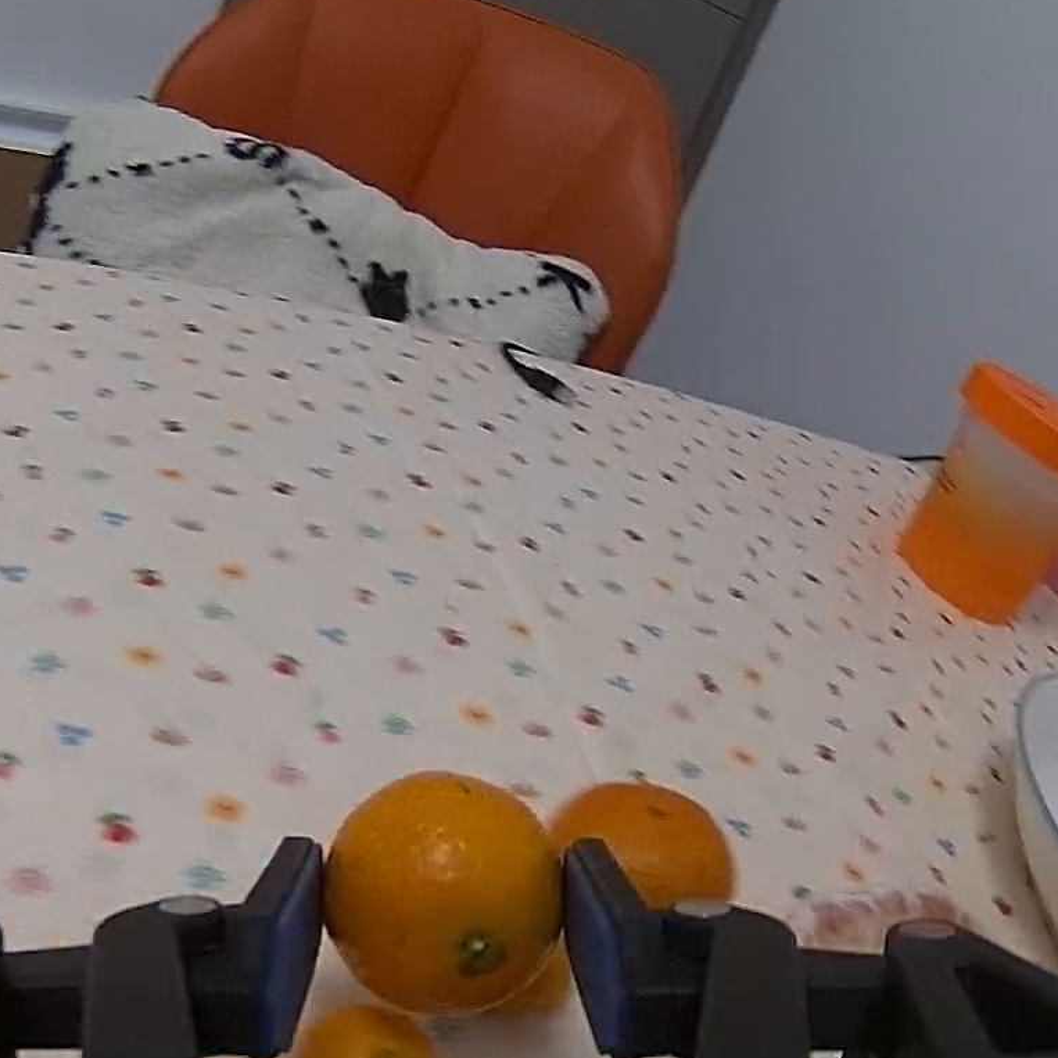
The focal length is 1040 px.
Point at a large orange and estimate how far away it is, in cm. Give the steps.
Pixel: (670, 846)
Endpoints: (579, 794), (733, 892)
Apparent size = sqrt((733 - 579)^2 + (892 - 794)^2) = 183 px
True size: about 4.0 cm
Depth = focal length * true size / apparent size = 1040 * 4.0 / 183 = 22.7 cm
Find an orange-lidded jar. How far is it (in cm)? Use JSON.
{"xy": [1025, 470], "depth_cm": 42.8}
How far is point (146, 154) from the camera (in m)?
0.73
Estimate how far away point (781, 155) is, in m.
1.51
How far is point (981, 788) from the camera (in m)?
0.34
